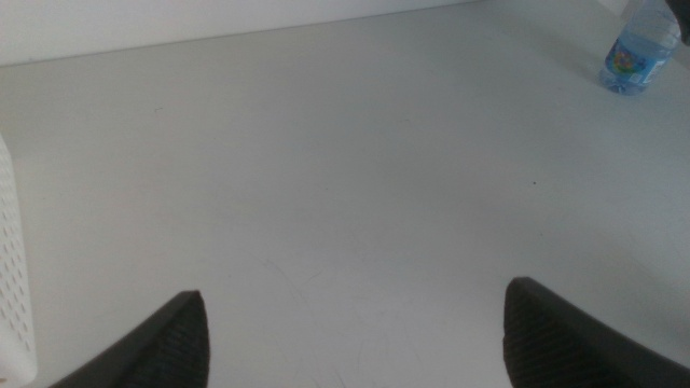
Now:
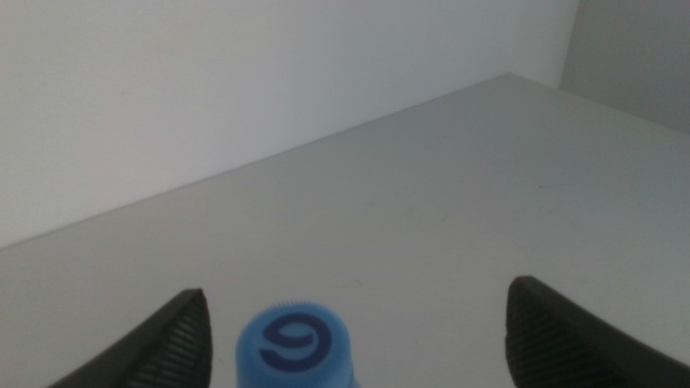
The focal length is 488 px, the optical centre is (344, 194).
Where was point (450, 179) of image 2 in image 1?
[504, 60]
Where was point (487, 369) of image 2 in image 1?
[482, 182]
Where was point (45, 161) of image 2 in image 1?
out of view
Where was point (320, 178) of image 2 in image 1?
[404, 38]
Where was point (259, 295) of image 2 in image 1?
[350, 111]
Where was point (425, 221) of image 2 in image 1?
[474, 87]
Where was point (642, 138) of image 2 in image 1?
[676, 59]
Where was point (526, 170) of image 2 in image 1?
[567, 65]
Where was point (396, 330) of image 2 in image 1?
[433, 150]
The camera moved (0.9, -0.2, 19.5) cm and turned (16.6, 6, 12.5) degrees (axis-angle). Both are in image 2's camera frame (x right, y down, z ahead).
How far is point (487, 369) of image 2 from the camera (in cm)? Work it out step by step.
Match in image 1: (482, 182)
Lens distortion: small
With the camera's turn undone = (482, 182) rotated by (-16.6, -6, -12.5) degrees = (441, 299)
Shift in y = 299 - 369 = -70 px
Pixels from centre = 299 - 194 = 105 px
Depth = (focal length * move down - pixels from centre * move ahead) / shift = (488 * (-0.2) - 105 * 19.5) / (-70) = (-97.6 - 2047.5) / (-70) = -2145.1 / (-70) = 30.6 cm
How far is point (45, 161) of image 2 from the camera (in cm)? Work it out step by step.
Match in image 1: out of view, so can't triangulate
Depth by eye ≈ 40.4 cm
